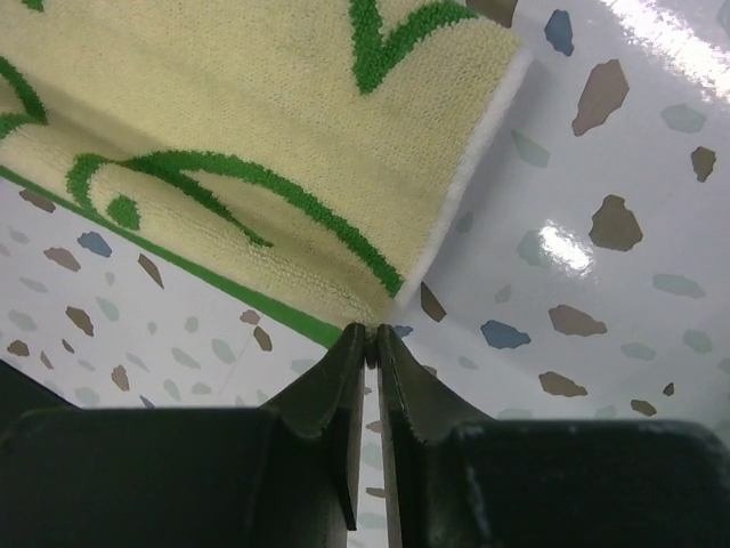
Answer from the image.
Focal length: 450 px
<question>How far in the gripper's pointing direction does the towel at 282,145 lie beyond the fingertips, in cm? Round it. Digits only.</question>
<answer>4</answer>
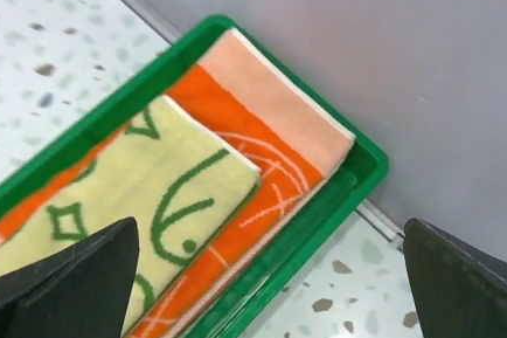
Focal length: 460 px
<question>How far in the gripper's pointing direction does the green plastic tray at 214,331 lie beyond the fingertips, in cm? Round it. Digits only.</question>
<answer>8</answer>
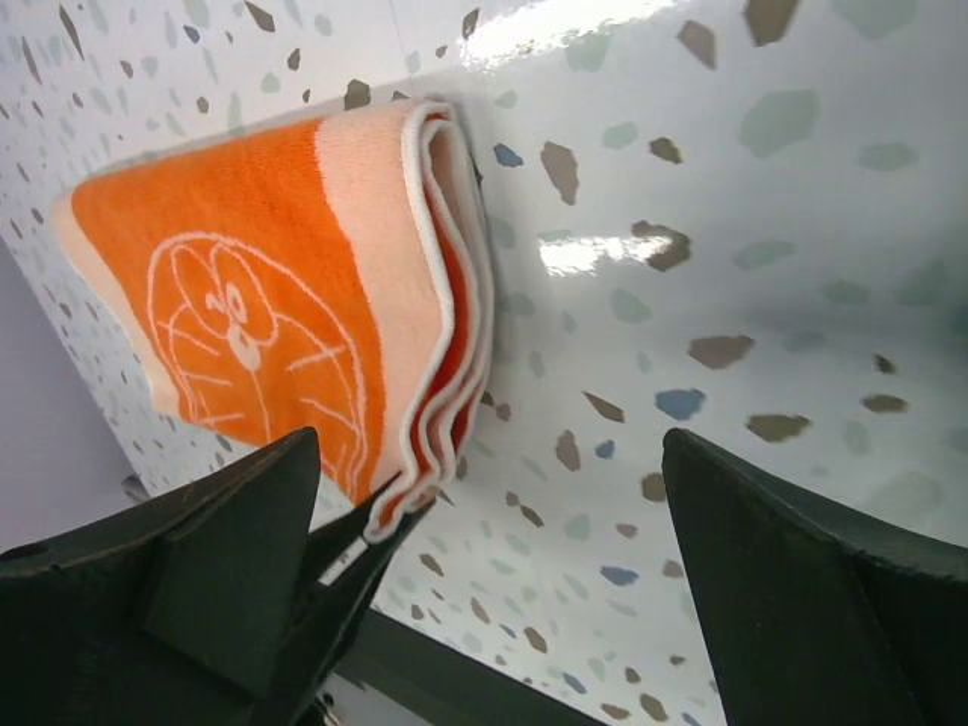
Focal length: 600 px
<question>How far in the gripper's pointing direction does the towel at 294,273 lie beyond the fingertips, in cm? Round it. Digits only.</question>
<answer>12</answer>
